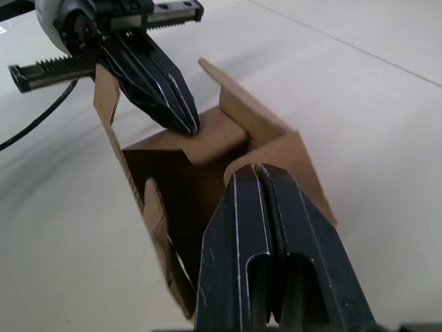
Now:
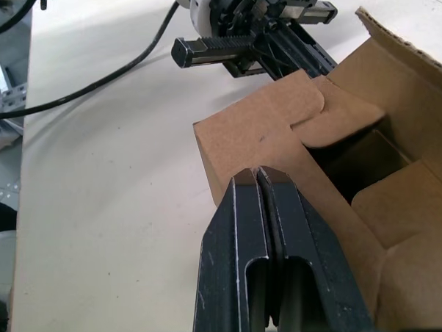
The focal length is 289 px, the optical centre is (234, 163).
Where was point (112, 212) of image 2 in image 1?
[68, 247]
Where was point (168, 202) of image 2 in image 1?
[116, 230]
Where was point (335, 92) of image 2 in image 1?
[225, 118]
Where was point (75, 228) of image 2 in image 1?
[35, 267]
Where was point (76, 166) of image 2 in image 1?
[35, 213]
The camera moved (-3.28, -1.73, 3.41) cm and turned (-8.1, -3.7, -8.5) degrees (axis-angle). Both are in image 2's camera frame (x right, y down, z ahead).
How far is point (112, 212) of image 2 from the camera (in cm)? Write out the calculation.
Same point in image 1: (68, 247)
Lens distortion: small
With the camera's turn undone = (68, 247) rotated by (8.1, 3.7, 8.5) degrees = (89, 180)
Parallax in y = 180 - 212 = -32 px
Pixels from centre = 180 - 163 = 17 px
Depth = (focal length * move down - pixels from centre * move ahead) / parallax = (289 * (-1.73) - 17 * 3.41) / (-32) = (-499.97 - 57.97) / (-32) = -557.94 / (-32) = 17.4 cm
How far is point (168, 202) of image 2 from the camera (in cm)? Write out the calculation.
Same point in image 1: (116, 230)
Lens distortion: small
With the camera's turn undone = (116, 230) rotated by (8.1, 3.7, 8.5) degrees = (134, 171)
Parallax in x = 134 - 168 = -34 px
Pixels from centre = 134 - 234 = -100 px
Depth = (focal length * move right - pixels from centre * move ahead) / parallax = (289 * (-3.28) - (-100) * 3.41) / (-34) = (-947.92 - (-341)) / (-34) = -606.92 / (-34) = 17.9 cm
